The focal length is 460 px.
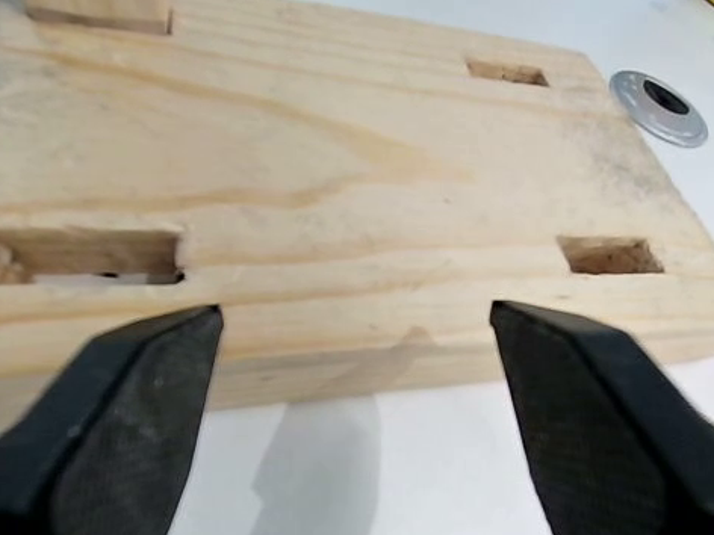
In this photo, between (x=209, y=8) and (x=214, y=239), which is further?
(x=209, y=8)

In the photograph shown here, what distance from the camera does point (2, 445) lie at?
2.01 inches

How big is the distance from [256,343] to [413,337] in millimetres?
36

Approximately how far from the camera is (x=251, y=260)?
0.103m

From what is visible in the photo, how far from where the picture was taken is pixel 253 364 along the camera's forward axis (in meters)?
0.095

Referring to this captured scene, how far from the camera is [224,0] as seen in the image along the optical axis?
0.156 m

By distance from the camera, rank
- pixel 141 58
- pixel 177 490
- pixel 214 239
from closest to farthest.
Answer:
1. pixel 177 490
2. pixel 214 239
3. pixel 141 58

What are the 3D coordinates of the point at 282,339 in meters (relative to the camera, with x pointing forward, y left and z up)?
(0.095, 0.016, -0.015)

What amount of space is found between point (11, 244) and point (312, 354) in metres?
0.067

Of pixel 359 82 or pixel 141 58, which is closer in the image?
pixel 141 58

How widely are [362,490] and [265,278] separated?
0.057 metres

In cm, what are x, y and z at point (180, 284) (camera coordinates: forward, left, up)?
(9.5, 3.7, -0.4)

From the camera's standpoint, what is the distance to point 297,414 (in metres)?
0.115

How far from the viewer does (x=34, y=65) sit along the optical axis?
0.116 meters

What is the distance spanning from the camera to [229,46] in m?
0.143

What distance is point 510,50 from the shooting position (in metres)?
0.194

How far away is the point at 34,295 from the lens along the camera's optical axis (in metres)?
0.085

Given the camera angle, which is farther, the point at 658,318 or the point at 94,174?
the point at 658,318

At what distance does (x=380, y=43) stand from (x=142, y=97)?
0.288ft

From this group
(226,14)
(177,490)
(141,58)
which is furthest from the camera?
(226,14)

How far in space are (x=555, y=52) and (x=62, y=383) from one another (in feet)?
0.718

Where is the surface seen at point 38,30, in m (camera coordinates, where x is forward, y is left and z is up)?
(0.123, 0.085, 0.062)

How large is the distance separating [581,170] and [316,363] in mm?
117
